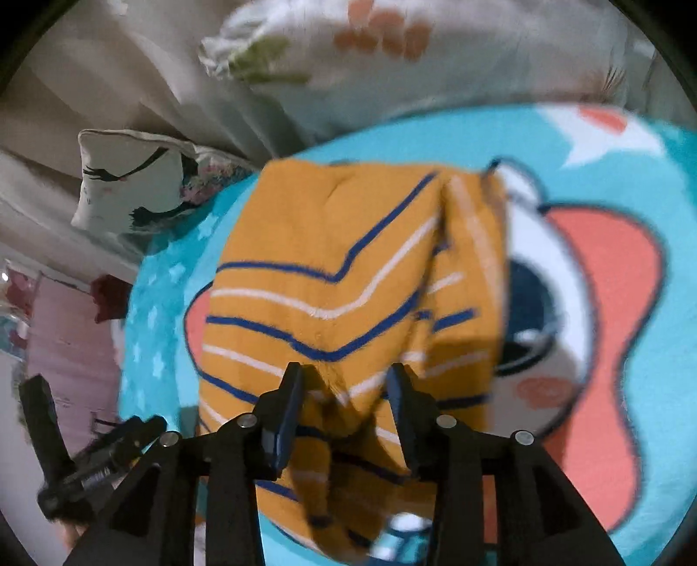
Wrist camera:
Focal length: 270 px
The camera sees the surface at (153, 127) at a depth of 27 cm.
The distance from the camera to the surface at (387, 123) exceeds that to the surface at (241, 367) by 10 cm.
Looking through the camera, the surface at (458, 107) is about 21 cm away.
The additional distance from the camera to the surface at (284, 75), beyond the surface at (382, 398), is 7 cm.
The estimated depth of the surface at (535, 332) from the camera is 13 cm.
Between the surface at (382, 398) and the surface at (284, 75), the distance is 30 cm.
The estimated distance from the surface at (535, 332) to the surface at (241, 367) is 18 cm.
